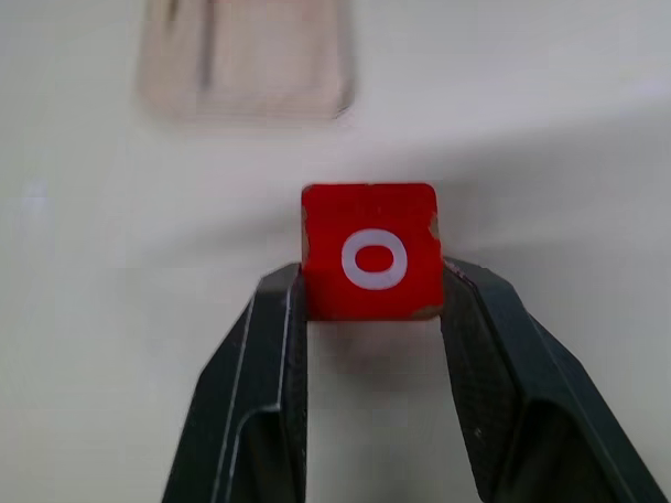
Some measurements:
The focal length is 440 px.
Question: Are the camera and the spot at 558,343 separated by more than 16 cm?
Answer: No.

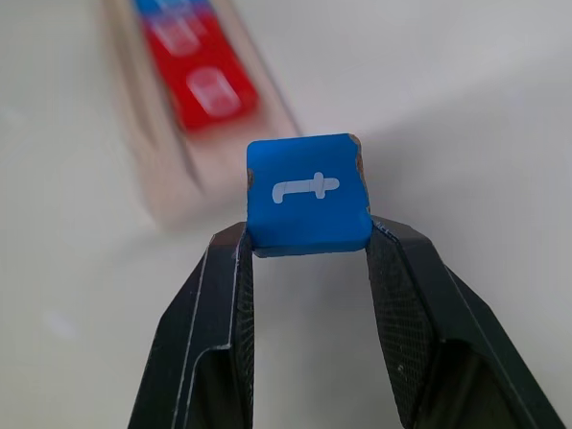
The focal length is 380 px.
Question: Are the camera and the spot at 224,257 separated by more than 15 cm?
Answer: No.

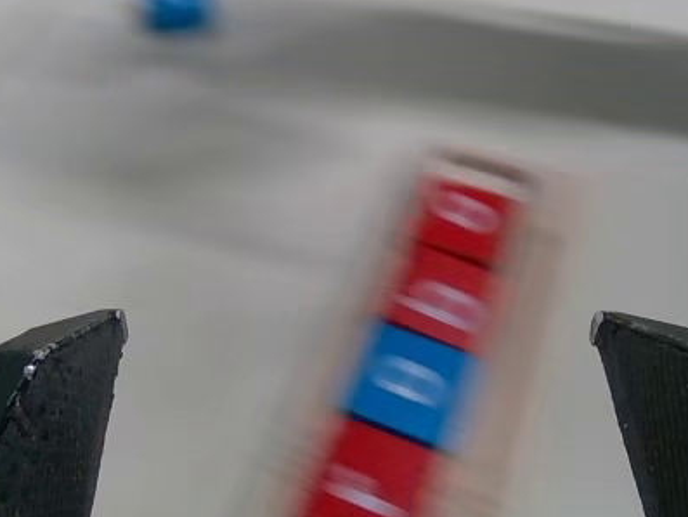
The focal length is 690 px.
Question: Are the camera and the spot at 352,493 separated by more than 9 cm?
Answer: Yes.

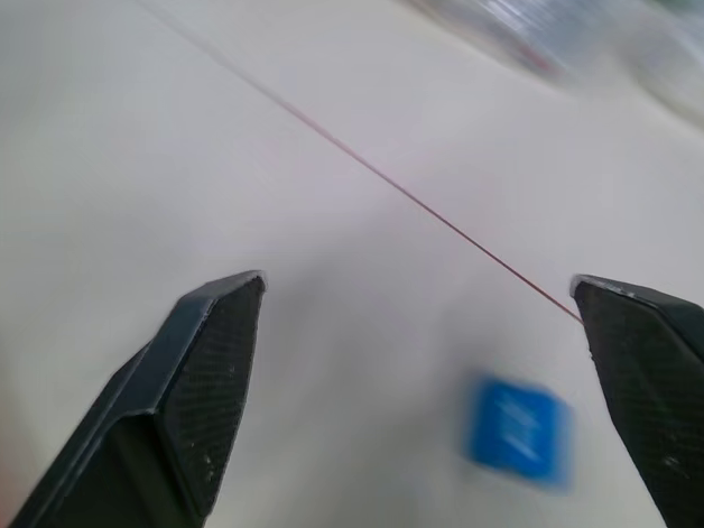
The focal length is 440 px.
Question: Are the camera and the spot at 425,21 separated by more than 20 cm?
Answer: Yes.

